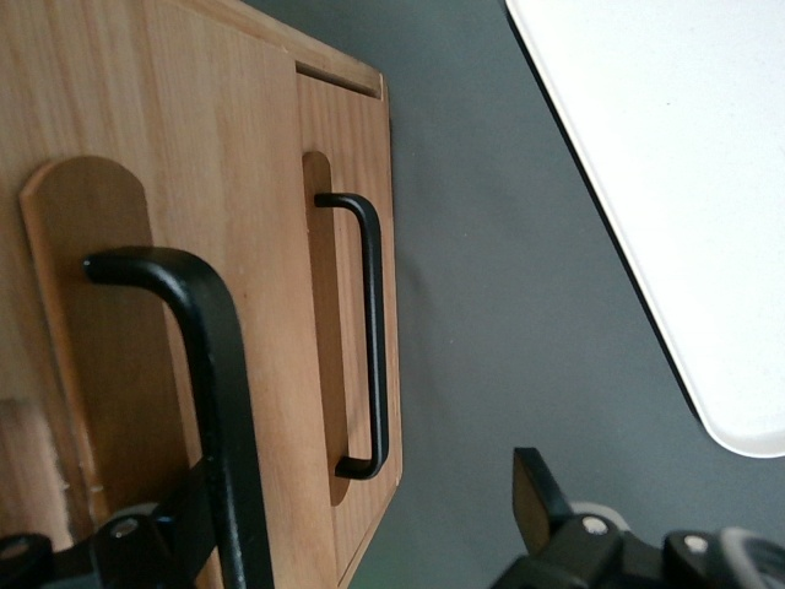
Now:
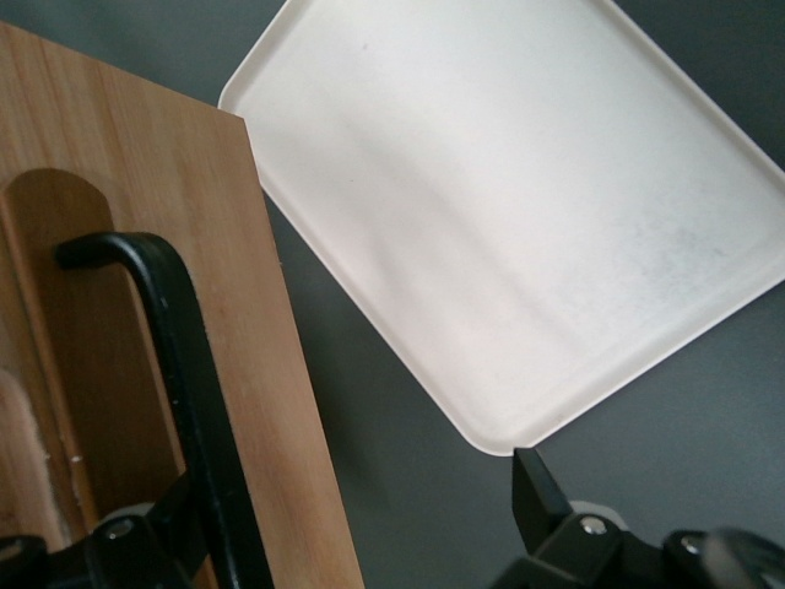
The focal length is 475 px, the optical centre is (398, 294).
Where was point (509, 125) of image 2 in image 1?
out of view
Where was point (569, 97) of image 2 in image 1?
out of view
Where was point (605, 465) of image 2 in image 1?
out of view
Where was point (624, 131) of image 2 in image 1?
out of view
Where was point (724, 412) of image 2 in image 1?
out of view
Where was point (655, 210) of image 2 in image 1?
out of view
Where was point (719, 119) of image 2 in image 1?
out of view
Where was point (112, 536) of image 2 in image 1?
on the gripper
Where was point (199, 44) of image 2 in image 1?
out of view
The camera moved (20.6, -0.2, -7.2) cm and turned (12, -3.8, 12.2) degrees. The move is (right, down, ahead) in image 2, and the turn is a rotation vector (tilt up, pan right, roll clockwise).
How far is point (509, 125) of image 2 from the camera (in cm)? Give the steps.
Same point in image 1: out of view, so can't triangulate
Depth ≈ 33.3 cm
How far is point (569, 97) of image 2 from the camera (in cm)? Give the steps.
Same point in image 1: out of view, so can't triangulate
Depth ≈ 31.7 cm
